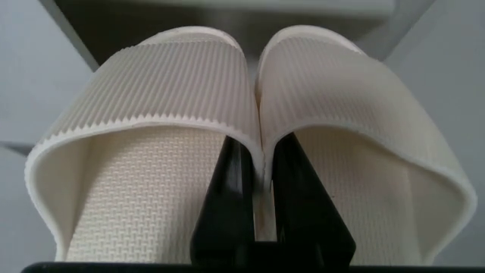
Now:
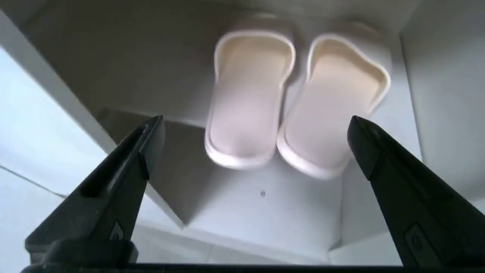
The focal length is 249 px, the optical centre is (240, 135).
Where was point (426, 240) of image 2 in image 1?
on the gripper
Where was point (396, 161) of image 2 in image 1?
on the gripper
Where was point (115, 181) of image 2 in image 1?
on the gripper
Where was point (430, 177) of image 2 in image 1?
on the gripper
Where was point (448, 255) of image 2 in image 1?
on the gripper
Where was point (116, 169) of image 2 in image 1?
on the gripper
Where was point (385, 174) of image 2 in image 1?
on the gripper
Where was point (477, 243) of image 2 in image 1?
on the gripper
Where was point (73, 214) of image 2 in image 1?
on the gripper
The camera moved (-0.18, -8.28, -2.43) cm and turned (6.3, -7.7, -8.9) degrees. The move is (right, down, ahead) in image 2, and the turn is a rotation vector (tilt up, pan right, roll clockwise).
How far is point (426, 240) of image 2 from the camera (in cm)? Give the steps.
In image 1: it moves with the camera, so can't triangulate
Depth by eye ≈ 7.4 cm
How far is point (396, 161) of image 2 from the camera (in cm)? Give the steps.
In image 1: it moves with the camera, so can't triangulate
Depth by eye ≈ 8.8 cm
